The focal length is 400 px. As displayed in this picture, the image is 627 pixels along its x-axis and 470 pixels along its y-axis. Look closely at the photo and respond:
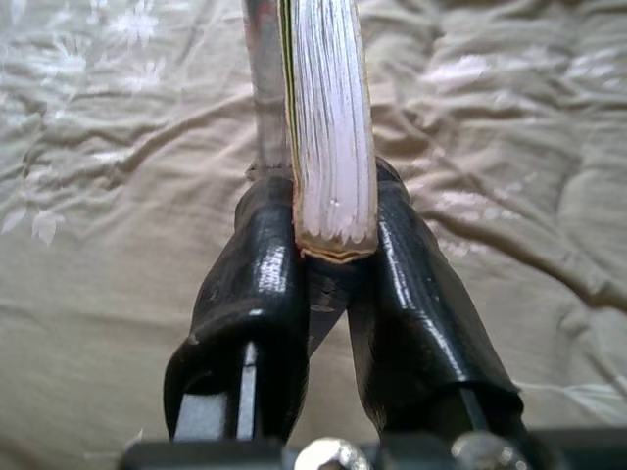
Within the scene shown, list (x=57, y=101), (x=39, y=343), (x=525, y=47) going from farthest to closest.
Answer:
(x=57, y=101), (x=525, y=47), (x=39, y=343)

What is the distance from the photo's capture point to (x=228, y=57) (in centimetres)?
48.1

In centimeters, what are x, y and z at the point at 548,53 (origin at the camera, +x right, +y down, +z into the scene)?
(26.1, -19.2, 42.2)

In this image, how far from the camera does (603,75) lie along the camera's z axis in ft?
1.311

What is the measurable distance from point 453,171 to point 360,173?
1.115 feet

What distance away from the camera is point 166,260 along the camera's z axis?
14.73 inches

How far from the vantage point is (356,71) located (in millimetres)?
63

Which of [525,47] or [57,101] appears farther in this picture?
[57,101]

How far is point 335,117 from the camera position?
62 mm

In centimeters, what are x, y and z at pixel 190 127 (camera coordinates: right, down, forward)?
(-13.2, -11.4, 43.9)

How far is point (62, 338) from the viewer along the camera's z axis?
356 mm

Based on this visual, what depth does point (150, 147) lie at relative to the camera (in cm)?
43.6

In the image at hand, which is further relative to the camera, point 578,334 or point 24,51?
point 24,51

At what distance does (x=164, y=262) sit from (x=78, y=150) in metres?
0.190

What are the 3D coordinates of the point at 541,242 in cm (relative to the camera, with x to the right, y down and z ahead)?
(19.9, 1.1, 33.2)

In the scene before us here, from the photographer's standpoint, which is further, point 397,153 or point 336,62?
point 397,153

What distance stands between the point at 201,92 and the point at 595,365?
1.517 ft

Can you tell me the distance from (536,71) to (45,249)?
543 millimetres

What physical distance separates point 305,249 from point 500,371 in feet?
0.139

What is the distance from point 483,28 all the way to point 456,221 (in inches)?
10.04

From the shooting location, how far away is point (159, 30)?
0.520 m

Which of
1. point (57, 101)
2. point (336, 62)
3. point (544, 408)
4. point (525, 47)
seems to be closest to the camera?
point (336, 62)

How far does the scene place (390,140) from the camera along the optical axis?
0.394 m
